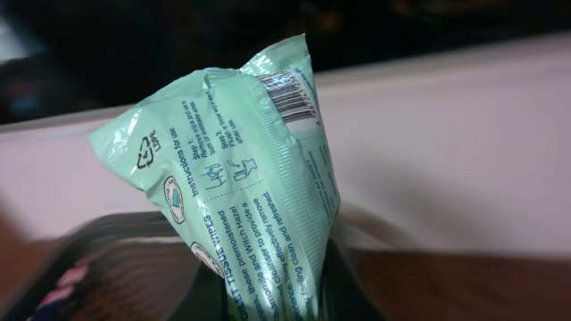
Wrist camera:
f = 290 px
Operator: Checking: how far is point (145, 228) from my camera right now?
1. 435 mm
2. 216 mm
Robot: 1. 435 mm
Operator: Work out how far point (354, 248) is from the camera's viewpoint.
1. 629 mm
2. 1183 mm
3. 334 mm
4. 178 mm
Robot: 1. 629 mm
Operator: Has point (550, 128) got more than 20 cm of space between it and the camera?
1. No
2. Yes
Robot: 2. Yes
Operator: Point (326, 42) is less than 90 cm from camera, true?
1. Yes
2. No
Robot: 1. Yes
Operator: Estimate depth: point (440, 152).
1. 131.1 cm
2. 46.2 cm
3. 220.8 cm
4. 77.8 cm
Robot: 2. 46.2 cm
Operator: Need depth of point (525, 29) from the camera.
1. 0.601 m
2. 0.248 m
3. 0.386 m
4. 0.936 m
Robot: 3. 0.386 m
